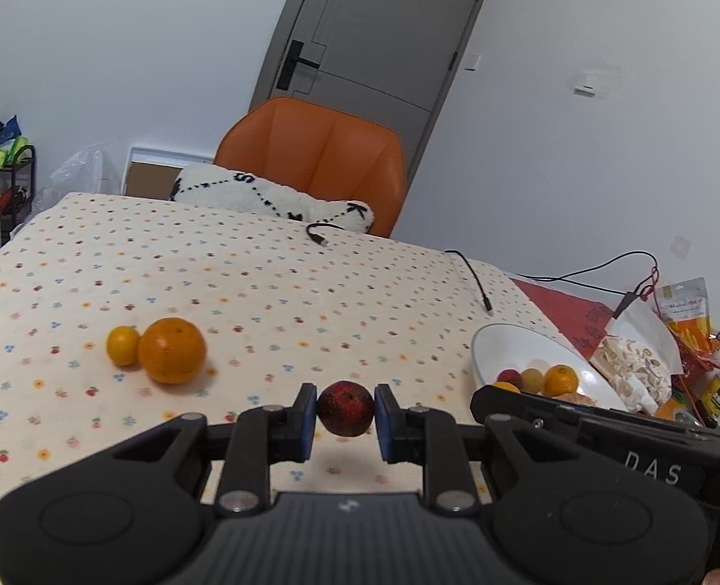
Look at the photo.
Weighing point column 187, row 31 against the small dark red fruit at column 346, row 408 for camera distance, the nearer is the small dark red fruit at column 346, row 408.
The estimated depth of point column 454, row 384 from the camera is 31.4 centimetres.
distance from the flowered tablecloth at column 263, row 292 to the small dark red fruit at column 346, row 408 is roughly 22.2 centimetres
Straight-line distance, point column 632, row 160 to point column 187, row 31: 170.8 centimetres.
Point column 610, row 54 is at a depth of 82.5 centimetres.
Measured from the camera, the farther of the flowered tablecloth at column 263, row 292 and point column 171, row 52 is point column 171, row 52.
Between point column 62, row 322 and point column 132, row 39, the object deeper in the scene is point column 132, row 39.
